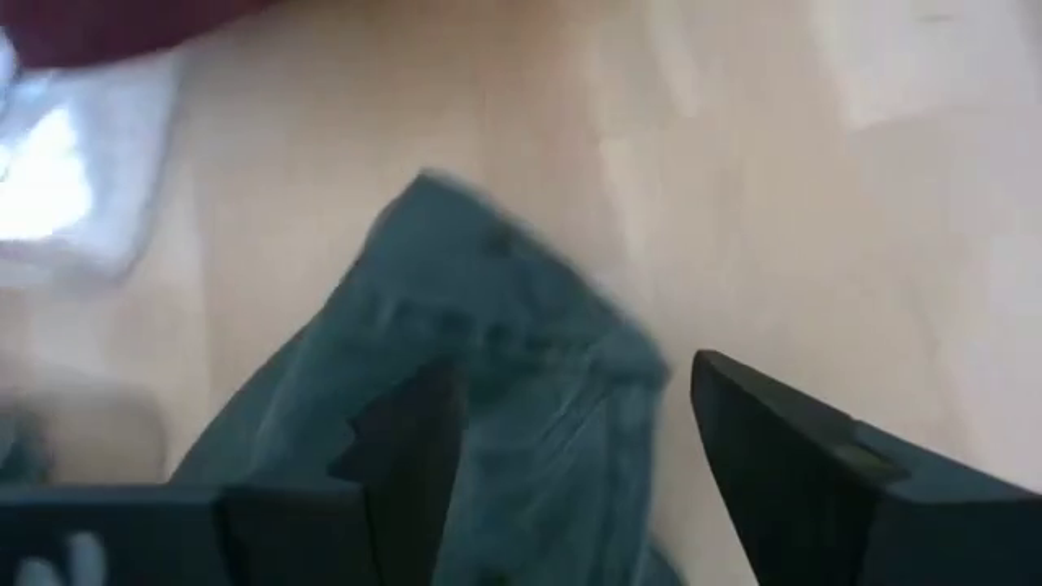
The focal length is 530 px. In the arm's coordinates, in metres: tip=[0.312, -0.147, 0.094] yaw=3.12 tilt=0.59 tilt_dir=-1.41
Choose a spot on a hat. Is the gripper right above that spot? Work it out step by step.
Hat: pixel (487, 375)
Where the gripper would land: (579, 399)
Error right in the picture: about -0.033 m
Error up in the picture: about 0.008 m
Picture right, in the arm's axes = (cos(yaw), sin(yaw)) = (cos(3.12), sin(3.12)) = (-1.000, 0.022)
Picture up, in the arm's axes = (-sin(yaw), cos(yaw)) = (-0.022, -1.000)
Move = error right * picture right + error up * picture up = -0.033 * (-1.000, 0.022) + 0.008 * (-0.022, -1.000) = (0.033, -0.009) m
New position = tip + move = (0.312, -0.147) + (0.033, -0.009) = (0.345, -0.156) m
Length of the move = sqrt(0.033^2 + (-0.009)^2) = 0.034 m
Lined up (within 0.02 m)? 0.034 >= 0.02, so no
